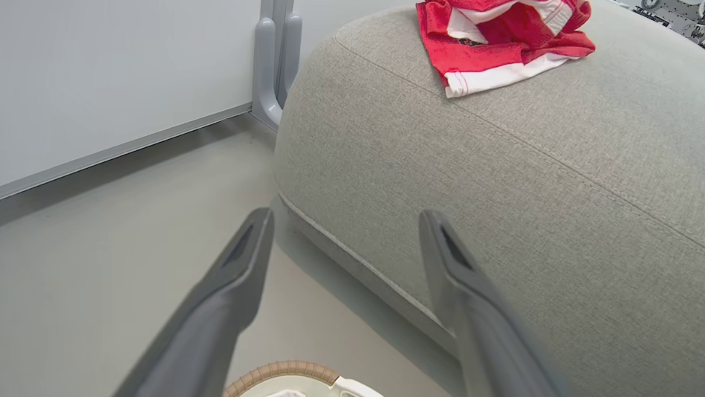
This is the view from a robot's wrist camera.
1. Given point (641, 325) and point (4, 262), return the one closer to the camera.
point (641, 325)
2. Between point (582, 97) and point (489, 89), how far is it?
roughly 9.0 cm
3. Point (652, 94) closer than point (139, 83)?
yes
